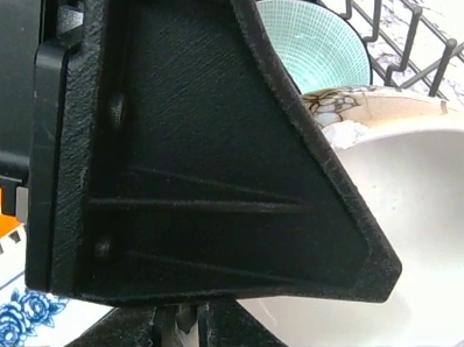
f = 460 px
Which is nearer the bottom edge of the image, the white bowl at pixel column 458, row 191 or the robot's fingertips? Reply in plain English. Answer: The robot's fingertips are nearer the bottom of the image than the white bowl at pixel column 458, row 191.
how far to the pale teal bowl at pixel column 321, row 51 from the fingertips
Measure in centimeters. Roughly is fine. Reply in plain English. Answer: Measured from the fingertips, the pale teal bowl at pixel column 321, row 51 is 21 cm away.
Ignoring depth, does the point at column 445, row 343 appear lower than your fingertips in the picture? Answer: Yes.
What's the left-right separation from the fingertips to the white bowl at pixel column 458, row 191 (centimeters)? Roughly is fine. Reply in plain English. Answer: The arm's lateral step to align the jaws with the white bowl at pixel column 458, row 191 is 9 cm right.
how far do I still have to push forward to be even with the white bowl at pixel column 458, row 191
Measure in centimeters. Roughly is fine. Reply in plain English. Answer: The fingertips would draw even with the white bowl at pixel column 458, row 191 after a forward move of 2 cm.
